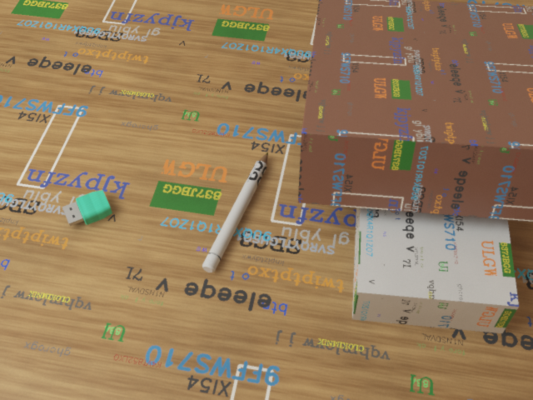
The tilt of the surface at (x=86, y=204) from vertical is 90 degrees.
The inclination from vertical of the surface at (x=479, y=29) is 76 degrees.
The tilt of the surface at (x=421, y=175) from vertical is 14 degrees.
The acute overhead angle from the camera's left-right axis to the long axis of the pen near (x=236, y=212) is 69 degrees.
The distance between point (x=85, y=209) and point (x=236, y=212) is 9.1 centimeters.
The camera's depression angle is 53 degrees.
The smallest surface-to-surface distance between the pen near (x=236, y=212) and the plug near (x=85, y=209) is 6.8 centimeters.
